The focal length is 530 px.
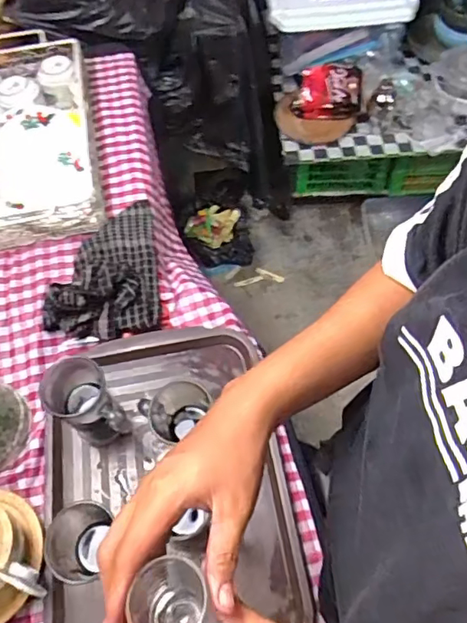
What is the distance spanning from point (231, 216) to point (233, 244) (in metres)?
0.085

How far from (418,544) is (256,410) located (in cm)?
12.6

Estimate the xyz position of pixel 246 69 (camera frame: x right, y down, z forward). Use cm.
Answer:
(3.1, -58.4, 124.6)

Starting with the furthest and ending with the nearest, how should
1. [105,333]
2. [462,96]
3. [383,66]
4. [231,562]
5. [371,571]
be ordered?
[383,66] > [462,96] > [105,333] > [371,571] > [231,562]

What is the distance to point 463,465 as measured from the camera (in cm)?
28.9

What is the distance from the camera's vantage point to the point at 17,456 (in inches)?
29.24

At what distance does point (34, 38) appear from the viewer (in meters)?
0.989

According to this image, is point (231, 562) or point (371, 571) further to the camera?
point (371, 571)

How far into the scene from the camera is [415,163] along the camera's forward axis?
5.323 feet

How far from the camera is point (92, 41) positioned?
3.495ft

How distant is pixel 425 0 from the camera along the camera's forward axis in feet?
5.523

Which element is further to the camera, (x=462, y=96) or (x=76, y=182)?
(x=462, y=96)

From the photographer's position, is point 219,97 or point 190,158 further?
point 190,158

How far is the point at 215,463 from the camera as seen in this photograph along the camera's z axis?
1.158 ft

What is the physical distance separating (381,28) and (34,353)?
1.278m

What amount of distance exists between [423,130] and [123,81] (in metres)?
0.836

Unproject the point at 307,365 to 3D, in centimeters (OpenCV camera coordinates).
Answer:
(5.5, 3.9, 40.0)

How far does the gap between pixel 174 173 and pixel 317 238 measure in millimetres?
568

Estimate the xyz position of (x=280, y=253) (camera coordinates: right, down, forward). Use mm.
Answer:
(157, -195, 1774)

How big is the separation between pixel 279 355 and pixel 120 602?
0.614ft

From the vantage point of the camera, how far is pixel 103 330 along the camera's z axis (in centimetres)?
80.2

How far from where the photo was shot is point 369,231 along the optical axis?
1.785 m

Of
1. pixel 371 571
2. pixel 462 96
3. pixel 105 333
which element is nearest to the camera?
pixel 371 571
